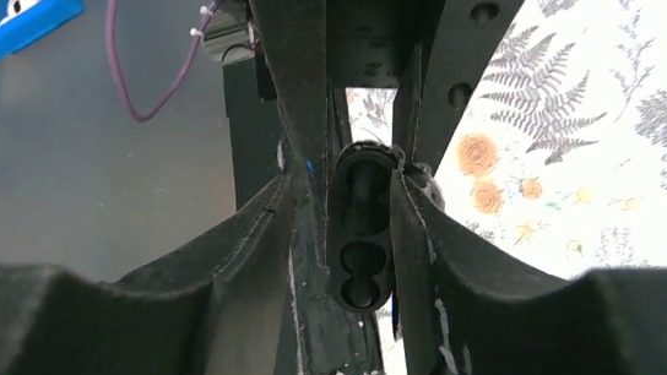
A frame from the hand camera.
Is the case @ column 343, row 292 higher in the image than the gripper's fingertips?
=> no
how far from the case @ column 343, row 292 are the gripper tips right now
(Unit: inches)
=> about 2.2 inches
